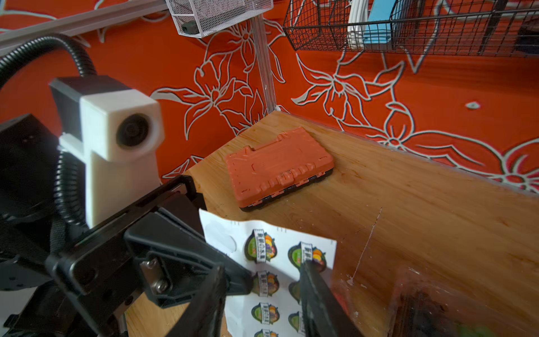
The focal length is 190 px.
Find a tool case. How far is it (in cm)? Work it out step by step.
Location: (277, 169)
Endpoints: (232, 185), (321, 145)
Span in pixels = √((321 − 232)² + (185 − 145)²) = 98 px
Real span ≈ 26.4 cm
Distance from the camera = focal length × real span ÷ span in pixels = 190 × 26.4 ÷ 98 = 51.2 cm
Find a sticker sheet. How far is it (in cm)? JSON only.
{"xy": [239, 309], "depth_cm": 12.0}
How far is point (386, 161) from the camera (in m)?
0.516
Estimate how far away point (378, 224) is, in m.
0.396
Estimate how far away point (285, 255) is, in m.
0.099
